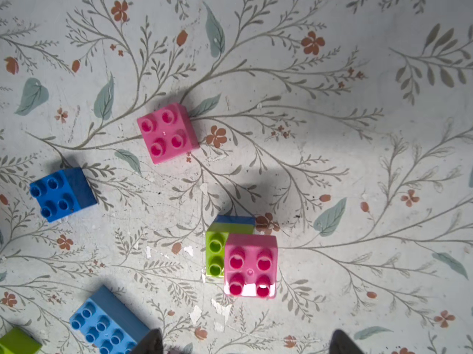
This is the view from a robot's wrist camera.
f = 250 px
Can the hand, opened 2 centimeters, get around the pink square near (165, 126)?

no

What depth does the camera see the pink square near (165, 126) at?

17.2 centimeters

